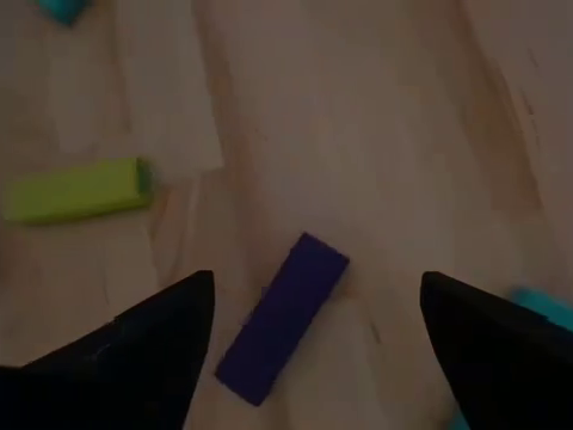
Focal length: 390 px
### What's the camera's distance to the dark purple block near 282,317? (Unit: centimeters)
16.9 centimeters

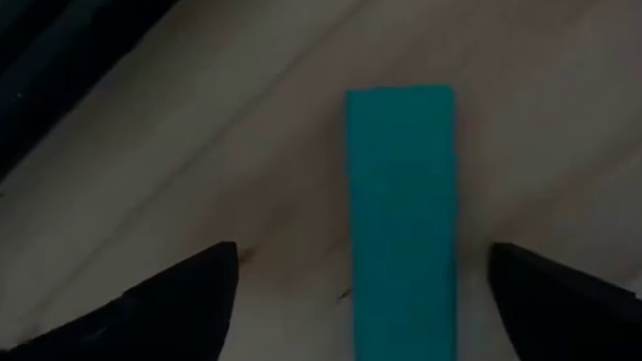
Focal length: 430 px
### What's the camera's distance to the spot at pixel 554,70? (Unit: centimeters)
10.4 centimeters

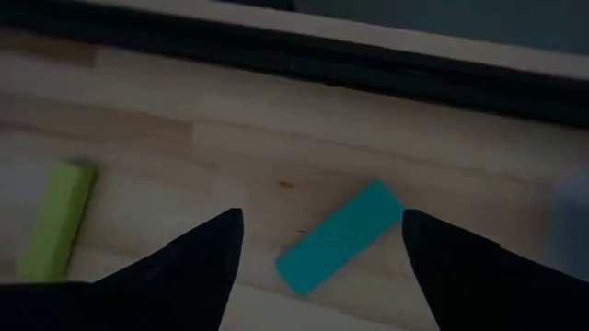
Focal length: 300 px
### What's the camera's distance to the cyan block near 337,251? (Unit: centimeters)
16.4 centimeters

